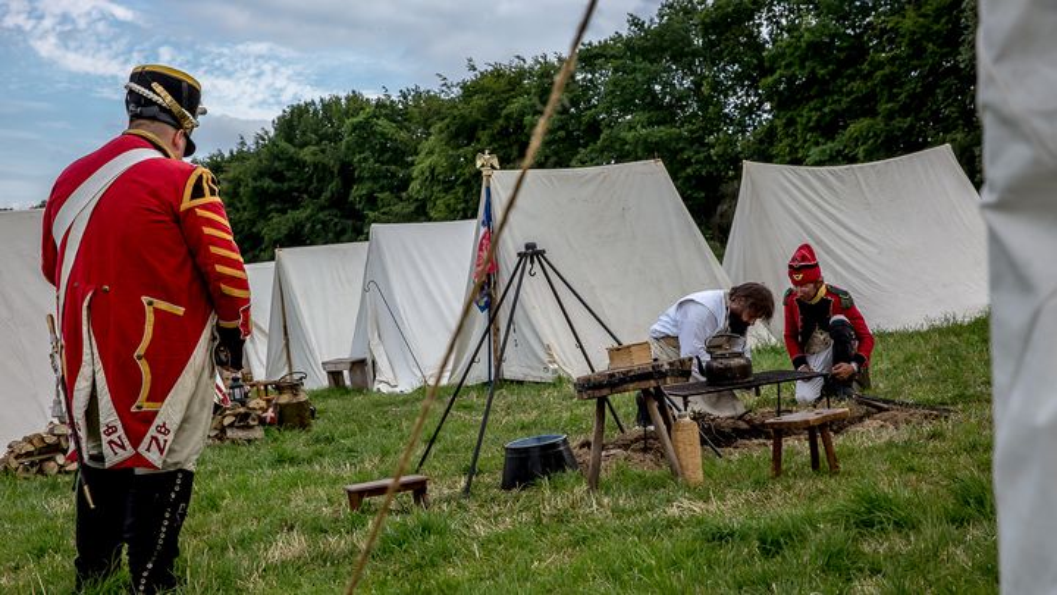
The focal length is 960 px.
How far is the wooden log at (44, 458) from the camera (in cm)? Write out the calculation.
Edges: (17, 458), (66, 458)
Actual span ~ 34.6 cm
Apparent span = 66 - 17 = 49 px
Distance = focal length * actual span / apparent span = 960 * 34.6 / 49 = 677.9 cm
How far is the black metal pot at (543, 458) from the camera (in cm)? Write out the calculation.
Edges: (500, 485), (576, 459)
Actual span ~ 37.9 cm
Apparent span = sqrt((576 - 500)**2 + (485 - 459)**2) = 80 px
Distance = focal length * actual span / apparent span = 960 * 37.9 / 80 = 454.8 cm
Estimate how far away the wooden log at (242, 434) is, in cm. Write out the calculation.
Edges: (225, 434), (264, 433)
Actual span ~ 31.4 cm
Apparent span = sqrt((264 - 225)**2 + (434 - 433)**2) = 39 px
Distance = focal length * actual span / apparent span = 960 * 31.4 / 39 = 772.9 cm
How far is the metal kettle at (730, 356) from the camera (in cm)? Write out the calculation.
Edges: (725, 333), (725, 384)
Actual span ~ 25.0 cm
Apparent span = 384 - 333 = 51 px
Distance = focal length * actual span / apparent span = 960 * 25.0 / 51 = 470.6 cm
